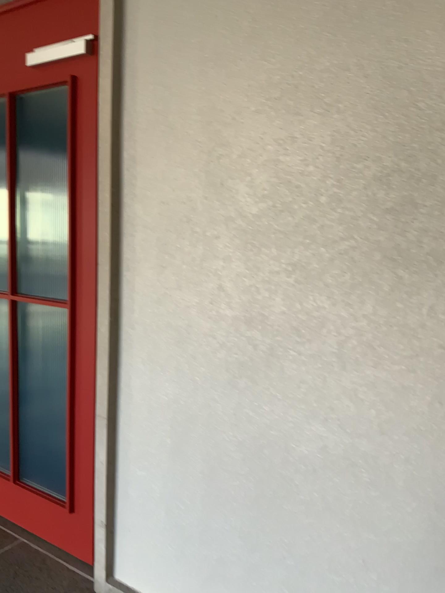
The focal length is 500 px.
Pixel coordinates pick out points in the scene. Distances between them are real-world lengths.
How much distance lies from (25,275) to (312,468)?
1.55 meters

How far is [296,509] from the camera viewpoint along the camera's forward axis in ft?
4.90

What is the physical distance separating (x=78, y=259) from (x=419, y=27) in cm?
140

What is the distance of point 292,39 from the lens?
4.55ft

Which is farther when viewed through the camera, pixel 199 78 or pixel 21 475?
pixel 21 475

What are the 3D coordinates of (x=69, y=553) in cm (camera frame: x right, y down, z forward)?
(-67, 112, 216)

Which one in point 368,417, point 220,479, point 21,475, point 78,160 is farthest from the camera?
point 21,475

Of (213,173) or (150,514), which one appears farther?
(150,514)

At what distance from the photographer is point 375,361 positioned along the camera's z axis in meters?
1.33

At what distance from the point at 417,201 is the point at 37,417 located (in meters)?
2.05

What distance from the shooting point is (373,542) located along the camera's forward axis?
1.37 meters

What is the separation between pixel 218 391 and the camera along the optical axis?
1.62m

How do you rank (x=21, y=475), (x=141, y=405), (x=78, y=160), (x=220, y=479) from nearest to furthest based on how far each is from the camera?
(x=220, y=479)
(x=141, y=405)
(x=78, y=160)
(x=21, y=475)

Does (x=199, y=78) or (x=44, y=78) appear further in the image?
(x=44, y=78)

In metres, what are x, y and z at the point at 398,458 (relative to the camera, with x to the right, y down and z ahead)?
(0.46, 0.43, 1.32)

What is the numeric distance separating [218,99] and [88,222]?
0.74 meters

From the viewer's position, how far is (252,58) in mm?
1453

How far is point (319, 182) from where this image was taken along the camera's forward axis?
138 centimetres

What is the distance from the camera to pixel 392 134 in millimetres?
1265

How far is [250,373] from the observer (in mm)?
1549

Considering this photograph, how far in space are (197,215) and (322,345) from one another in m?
0.58

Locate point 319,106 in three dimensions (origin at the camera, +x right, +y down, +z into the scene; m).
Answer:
(0.26, -0.51, 1.36)

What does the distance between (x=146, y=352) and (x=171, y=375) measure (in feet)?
0.44
